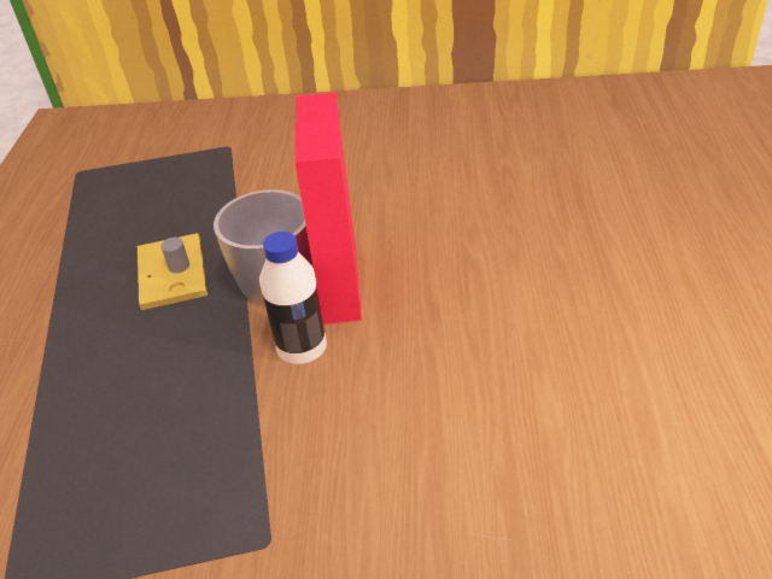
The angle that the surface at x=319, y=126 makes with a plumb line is 90 degrees.
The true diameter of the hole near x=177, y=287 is 0.02 metres.
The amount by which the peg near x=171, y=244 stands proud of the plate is 0.03 metres.
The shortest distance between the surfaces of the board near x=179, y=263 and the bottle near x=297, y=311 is 0.11 metres.
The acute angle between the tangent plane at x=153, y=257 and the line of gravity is 90 degrees.
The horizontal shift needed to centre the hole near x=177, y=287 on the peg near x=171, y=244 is 0.04 metres.
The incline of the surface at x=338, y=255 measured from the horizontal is 90 degrees.
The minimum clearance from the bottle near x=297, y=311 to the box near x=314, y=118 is 0.01 metres.
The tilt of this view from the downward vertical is 48 degrees.
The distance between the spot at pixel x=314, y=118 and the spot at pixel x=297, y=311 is 0.18 metres.
